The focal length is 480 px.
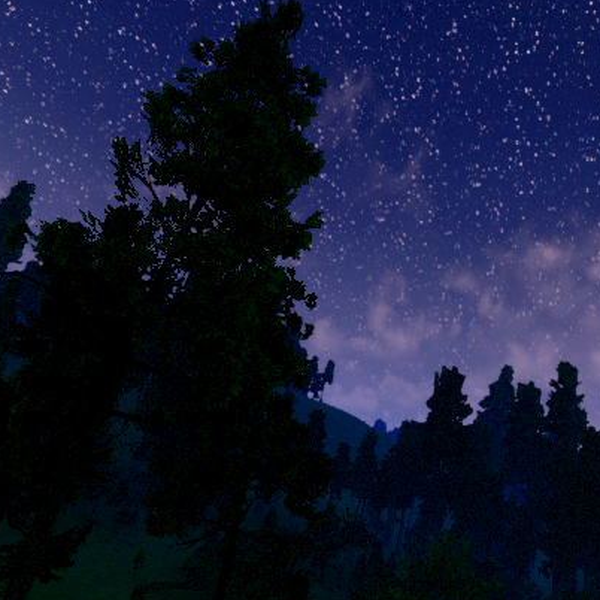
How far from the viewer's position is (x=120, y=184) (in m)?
21.1

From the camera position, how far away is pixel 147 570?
80385 mm

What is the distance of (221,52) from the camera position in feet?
87.4

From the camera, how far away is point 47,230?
24755 mm

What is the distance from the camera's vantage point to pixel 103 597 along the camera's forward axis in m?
61.3

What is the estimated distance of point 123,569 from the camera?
7851 cm

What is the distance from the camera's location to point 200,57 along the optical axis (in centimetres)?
2914

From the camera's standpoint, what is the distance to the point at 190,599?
7418 cm
